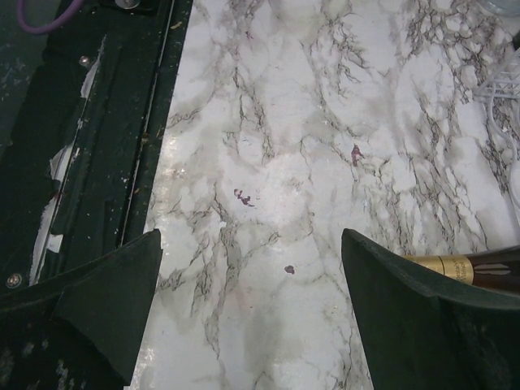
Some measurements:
Query: Which side of the gold foil @ column 456, row 267 is its far side from the gripper, right or left, as the camera sees it?
Result: right
Query: The bottle @ column 493, row 270 would fall on which page of a book spread, left or right, if the image is printed mirrored?
Result: left
Query: Reading the camera's view from left to right, is the gripper reached after the gold foil @ column 456, row 267?
Result: no
